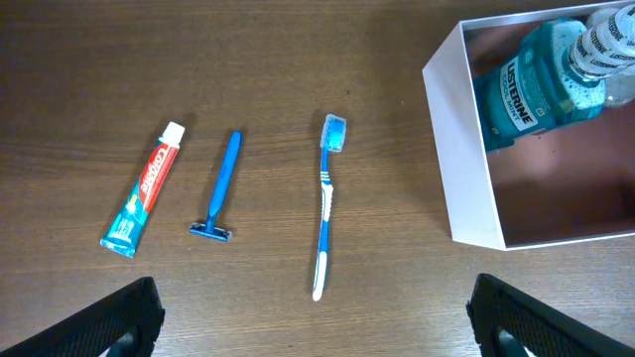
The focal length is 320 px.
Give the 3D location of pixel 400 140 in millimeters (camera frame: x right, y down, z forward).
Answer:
(88, -42, 348)

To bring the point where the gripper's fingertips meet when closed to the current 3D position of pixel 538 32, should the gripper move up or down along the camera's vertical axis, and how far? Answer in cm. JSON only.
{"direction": "up", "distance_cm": 14.2}

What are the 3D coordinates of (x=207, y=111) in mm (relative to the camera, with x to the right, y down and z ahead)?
(-120, -74, 350)

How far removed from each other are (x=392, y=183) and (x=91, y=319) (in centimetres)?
30.3

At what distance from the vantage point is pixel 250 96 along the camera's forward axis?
0.352 m

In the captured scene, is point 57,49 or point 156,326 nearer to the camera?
point 156,326

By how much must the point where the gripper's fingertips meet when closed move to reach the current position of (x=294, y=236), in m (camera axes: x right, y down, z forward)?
(-0.024, 0.026, 0.240)

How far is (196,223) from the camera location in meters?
0.333

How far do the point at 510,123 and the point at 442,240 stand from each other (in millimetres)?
135

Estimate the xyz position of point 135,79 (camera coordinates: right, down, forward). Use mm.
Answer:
(-202, -110, 353)

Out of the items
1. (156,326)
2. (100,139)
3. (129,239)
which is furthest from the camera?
(100,139)

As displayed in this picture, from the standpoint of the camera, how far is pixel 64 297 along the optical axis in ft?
1.068

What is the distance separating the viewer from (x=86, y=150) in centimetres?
34.3

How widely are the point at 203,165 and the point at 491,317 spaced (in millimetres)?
312

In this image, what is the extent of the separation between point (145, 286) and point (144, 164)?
0.293 meters

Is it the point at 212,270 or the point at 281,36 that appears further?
the point at 281,36

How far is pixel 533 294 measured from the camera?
1.087 ft

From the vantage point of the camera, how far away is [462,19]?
365 mm

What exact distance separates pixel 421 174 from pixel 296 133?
0.141 metres

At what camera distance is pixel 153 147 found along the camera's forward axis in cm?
34.5

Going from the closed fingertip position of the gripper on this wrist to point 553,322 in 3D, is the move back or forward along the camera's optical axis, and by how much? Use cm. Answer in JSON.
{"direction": "back", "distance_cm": 3.0}

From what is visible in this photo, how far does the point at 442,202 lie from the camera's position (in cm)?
34.1

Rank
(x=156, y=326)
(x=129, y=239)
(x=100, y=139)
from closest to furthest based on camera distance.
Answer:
(x=156, y=326) < (x=129, y=239) < (x=100, y=139)

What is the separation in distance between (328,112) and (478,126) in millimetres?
155

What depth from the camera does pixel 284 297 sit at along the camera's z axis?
328 millimetres

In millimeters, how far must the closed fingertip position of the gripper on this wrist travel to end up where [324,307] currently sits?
252
